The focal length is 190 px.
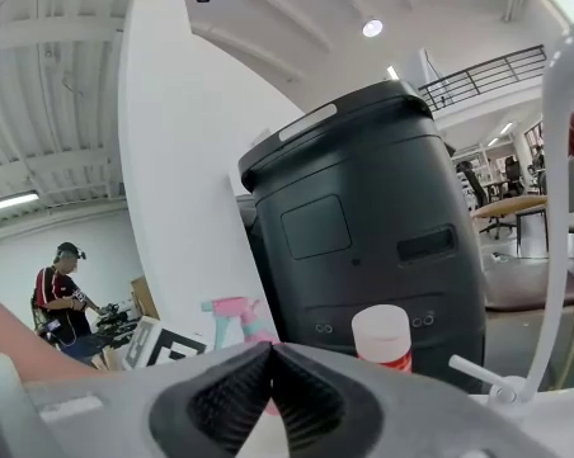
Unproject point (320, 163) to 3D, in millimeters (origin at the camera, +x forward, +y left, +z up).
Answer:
(426, -76, 148)

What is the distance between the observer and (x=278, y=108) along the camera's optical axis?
2.448 meters

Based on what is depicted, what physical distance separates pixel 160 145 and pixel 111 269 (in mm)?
3434

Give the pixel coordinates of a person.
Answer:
[64,289]

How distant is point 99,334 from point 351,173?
1.675 m

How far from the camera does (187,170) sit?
424 millimetres

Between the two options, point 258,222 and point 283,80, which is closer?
point 258,222

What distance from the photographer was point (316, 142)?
40.7 cm

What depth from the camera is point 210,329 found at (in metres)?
0.363

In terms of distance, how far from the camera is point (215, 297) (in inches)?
15.51

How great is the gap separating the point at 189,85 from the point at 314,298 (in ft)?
2.386

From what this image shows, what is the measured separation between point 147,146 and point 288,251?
427mm

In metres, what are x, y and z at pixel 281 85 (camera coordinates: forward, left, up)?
(5.375, 0.097, 4.500)

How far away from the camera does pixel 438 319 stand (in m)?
0.330

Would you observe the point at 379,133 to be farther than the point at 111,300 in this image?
No

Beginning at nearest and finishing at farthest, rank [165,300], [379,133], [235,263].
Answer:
[165,300] < [379,133] < [235,263]

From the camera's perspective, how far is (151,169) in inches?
14.15

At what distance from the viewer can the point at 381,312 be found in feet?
0.617
